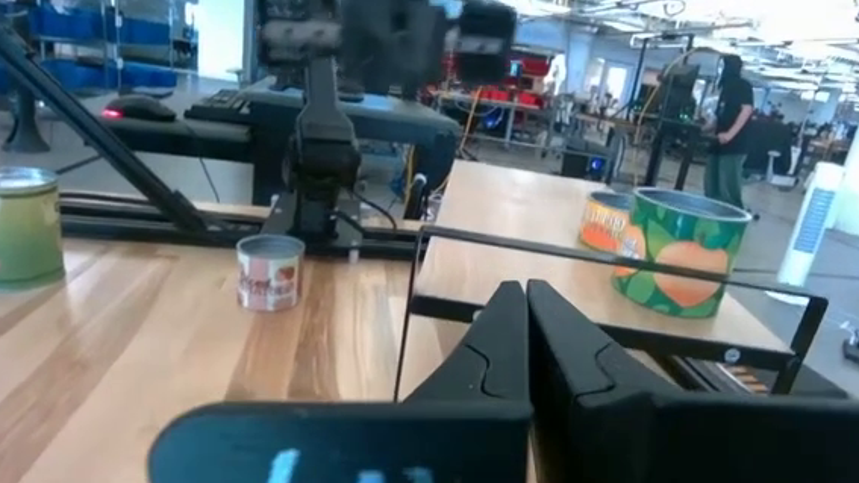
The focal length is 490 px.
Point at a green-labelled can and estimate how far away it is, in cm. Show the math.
Location: (18, 224)
Edge pixels: (20, 168), (20, 288)
Apparent size = 288 − 168 = 120 px
Real size ≈ 11.2 cm
Distance from the camera = focal length × real size ÷ apparent size = 490 × 11.2 ÷ 120 = 45.7 cm
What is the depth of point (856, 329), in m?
2.88
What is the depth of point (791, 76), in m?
4.54
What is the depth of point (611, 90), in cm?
469.0
